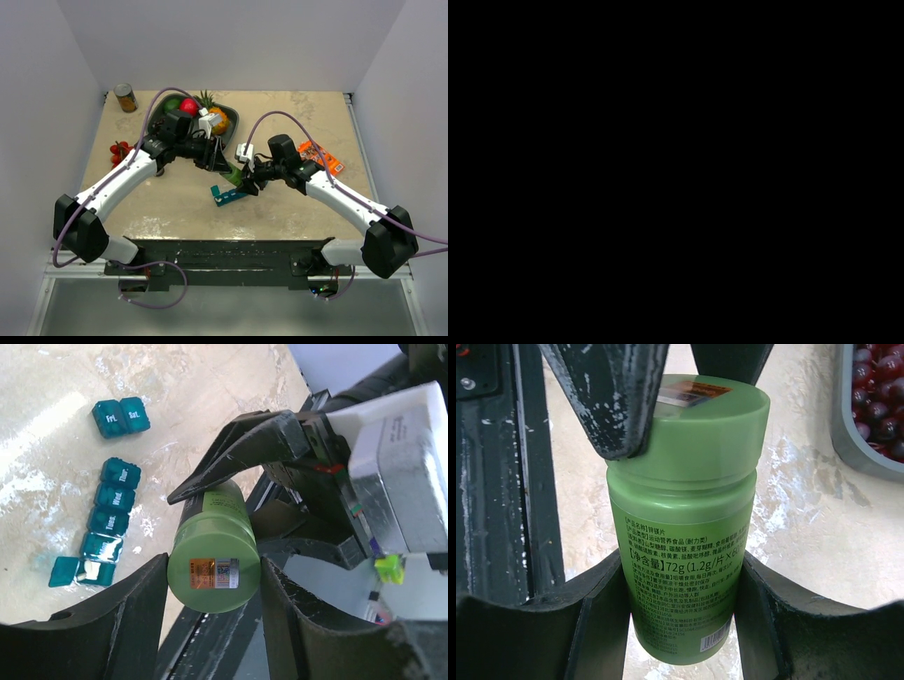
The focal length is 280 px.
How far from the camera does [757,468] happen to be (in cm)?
30.5

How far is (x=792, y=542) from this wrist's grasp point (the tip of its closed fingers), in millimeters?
181

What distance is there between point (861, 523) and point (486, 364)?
47.9 centimetres

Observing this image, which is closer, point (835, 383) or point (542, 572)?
point (835, 383)

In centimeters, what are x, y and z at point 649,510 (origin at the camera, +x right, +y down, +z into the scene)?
(-1.0, -0.2, 7.5)

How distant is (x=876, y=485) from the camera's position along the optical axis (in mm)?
293

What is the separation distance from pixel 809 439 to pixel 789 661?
29.0 cm

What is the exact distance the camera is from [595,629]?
3.04 inches

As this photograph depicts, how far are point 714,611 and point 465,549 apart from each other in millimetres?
325

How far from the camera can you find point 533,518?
31.5cm

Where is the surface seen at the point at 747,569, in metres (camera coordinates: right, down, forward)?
(0.024, 0.021, 0.109)

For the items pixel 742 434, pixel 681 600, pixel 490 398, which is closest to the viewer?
pixel 742 434

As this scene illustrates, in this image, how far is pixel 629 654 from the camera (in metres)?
0.28

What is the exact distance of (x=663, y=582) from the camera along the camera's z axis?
9.2 centimetres

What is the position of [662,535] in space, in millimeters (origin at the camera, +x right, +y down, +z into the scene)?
(-7, 6, 80)

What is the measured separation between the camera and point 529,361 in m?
0.35

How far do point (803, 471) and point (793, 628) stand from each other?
0.27m

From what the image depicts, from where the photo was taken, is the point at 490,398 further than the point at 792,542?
Yes

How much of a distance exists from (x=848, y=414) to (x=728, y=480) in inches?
9.05

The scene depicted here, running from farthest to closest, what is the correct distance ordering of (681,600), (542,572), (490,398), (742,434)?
(490,398)
(542,572)
(681,600)
(742,434)

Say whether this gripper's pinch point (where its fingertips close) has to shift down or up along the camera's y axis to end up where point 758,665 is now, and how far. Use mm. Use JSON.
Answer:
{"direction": "down", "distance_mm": 32}

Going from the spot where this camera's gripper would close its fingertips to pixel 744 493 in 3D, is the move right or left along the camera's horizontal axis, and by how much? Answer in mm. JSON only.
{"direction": "right", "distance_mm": 19}

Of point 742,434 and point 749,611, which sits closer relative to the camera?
point 742,434

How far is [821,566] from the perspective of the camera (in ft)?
0.93

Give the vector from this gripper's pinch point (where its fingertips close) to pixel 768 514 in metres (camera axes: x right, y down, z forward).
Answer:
(0.091, -0.020, 0.147)

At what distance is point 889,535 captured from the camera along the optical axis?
0.28 metres

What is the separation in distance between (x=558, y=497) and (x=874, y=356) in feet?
1.19
